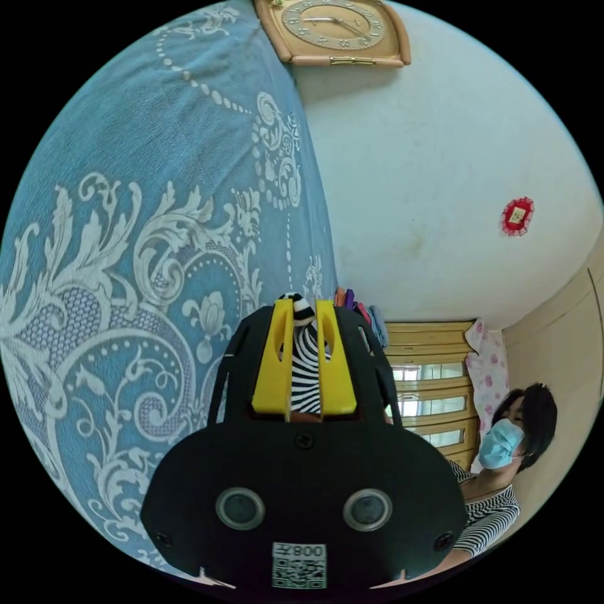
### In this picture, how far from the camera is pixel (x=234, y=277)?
9 in

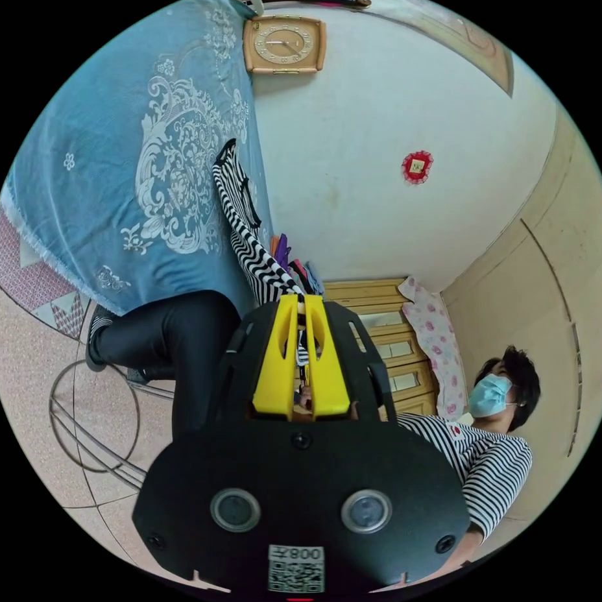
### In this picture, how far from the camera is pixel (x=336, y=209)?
68 in

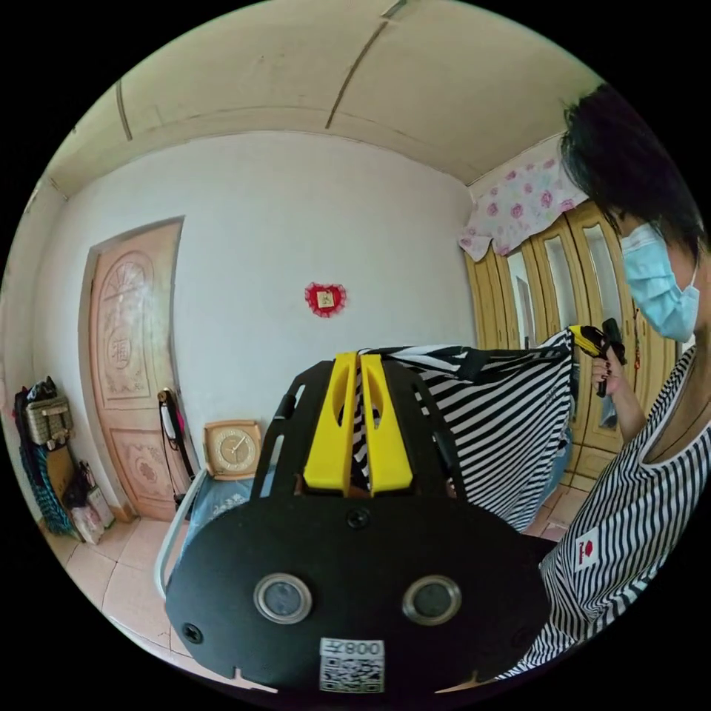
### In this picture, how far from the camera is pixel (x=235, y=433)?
56 in

